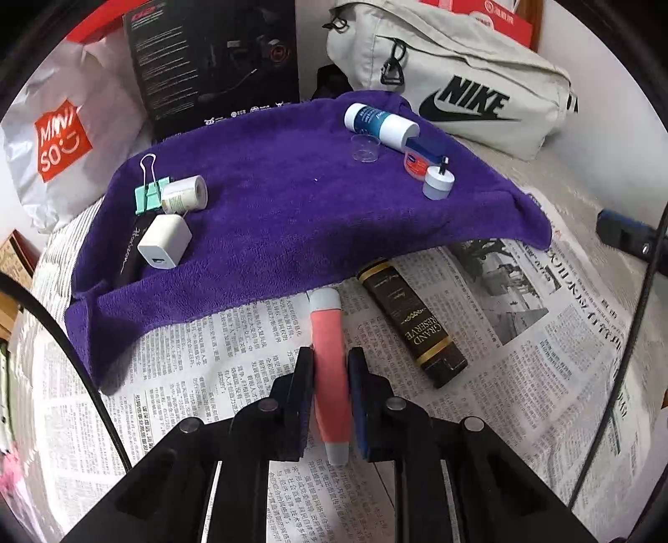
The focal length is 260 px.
Operator: Is the camera more than 9.7 cm away from the surface at column 467, row 464?
A: Yes
B: No
Robot: B
Operator: distance from the surface at column 467, row 464 to the surface at column 450, row 463?
Robot: 0.9 cm
Operator: Quick one: the surface at column 414, row 145 nearer the lens than the surface at column 450, row 463?
A: No
B: Yes
Robot: A
Operator: Does the surface at column 524, row 216 sit beyond the 8 cm mark from the camera?
A: Yes
B: No
Robot: A
Operator: Checking: how far is the surface at column 234, row 334 from my camera right now?
A: 7.3 cm
B: 13.4 cm
Robot: B
Operator: what is distance of the surface at column 137, row 452 to the camera
A: 9.3 cm
B: 44.2 cm
C: 20.2 cm
Robot: A
Operator: Could you tell me how far apart the surface at column 524, row 216 and the surface at column 234, row 334 really are?
A: 12.3 cm
B: 6.8 cm
C: 3.7 cm
D: 22.4 cm
Robot: D
